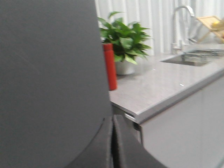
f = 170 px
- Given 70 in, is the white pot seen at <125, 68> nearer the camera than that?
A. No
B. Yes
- B
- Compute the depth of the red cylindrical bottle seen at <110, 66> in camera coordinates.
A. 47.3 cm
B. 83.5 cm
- B
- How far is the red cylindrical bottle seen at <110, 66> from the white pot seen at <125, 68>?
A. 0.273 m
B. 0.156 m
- A
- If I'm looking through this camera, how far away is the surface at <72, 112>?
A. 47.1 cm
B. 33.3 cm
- A
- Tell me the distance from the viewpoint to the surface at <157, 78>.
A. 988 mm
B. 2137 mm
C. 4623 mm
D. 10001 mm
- A
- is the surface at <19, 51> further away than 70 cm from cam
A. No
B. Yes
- A
